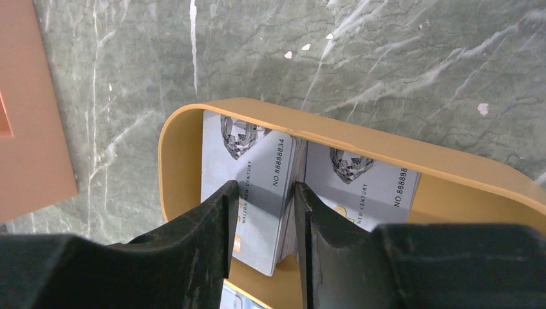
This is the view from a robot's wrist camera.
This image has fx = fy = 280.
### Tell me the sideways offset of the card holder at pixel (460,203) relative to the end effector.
Right by 9 centimetres.

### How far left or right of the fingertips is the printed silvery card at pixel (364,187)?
Right by 5 centimetres.

